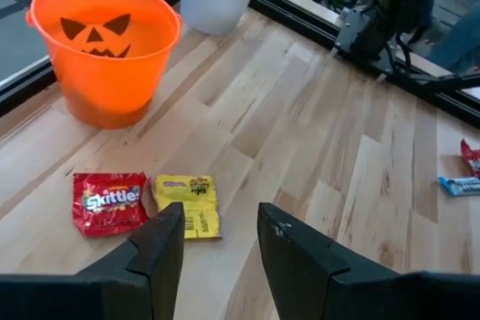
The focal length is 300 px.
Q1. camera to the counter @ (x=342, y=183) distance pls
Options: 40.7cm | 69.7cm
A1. 40.7cm

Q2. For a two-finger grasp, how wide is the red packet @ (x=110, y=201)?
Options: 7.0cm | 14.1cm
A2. 7.0cm

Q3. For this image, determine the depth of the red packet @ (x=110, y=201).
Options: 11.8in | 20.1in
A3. 11.8in

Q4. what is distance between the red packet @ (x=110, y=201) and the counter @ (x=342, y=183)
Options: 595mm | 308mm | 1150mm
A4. 308mm

